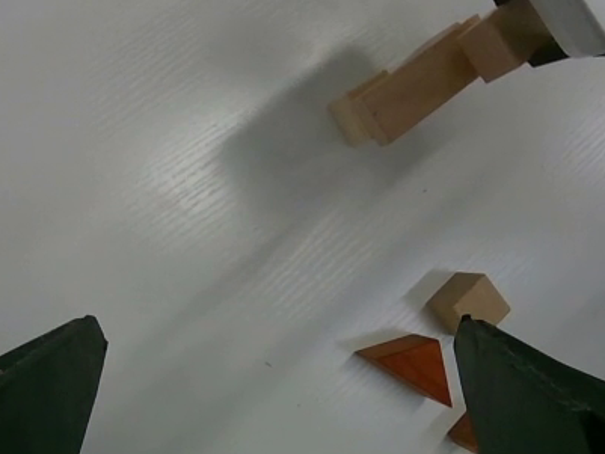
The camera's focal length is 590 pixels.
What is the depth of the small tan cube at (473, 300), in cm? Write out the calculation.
True size ≈ 3.9 cm
Edges: (442, 325), (493, 285)
Apparent size = sqrt((493 - 442)^2 + (325 - 285)^2) = 65 px
Depth = focal length * true size / apparent size = 590 * 3.9 / 65 = 35.4 cm
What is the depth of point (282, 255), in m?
0.340
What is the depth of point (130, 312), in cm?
31.3
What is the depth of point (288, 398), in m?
0.341
